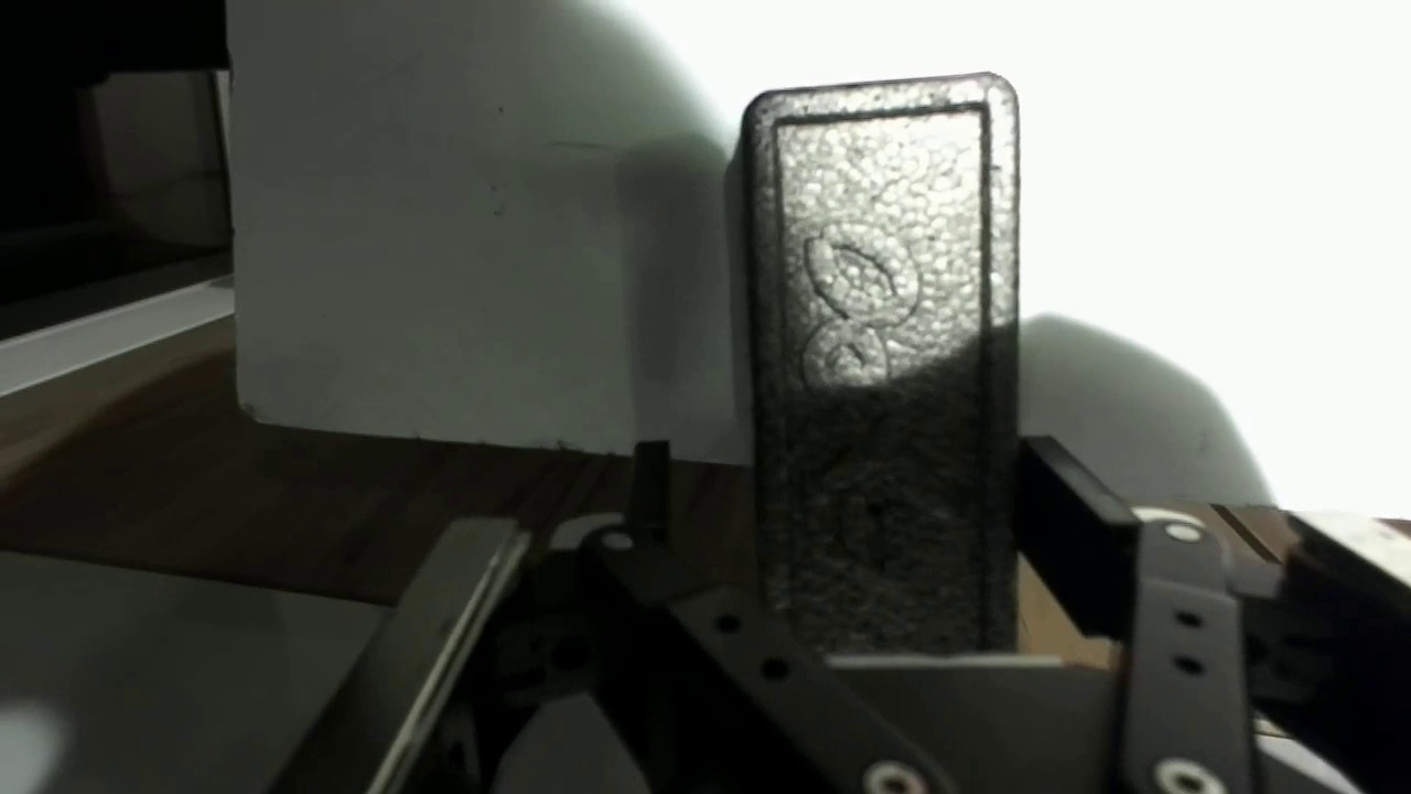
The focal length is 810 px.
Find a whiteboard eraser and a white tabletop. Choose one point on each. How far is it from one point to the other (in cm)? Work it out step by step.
Whiteboard eraser: at (882, 332), depth ≈ 15.2 cm
White tabletop: at (463, 288), depth ≈ 19.6 cm
Difference in the image plane ≈ 9.3 cm
Depth difference = 19.6 - 15.2 = 4.4 cm
Straight-line distance = sqrt(difference in the image plane^2 + depth difference^2) = sqrt(9.3^2 + 4.4^2) = 10.3 cm
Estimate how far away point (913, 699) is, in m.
0.089
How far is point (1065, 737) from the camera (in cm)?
8.4
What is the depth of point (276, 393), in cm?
20.6
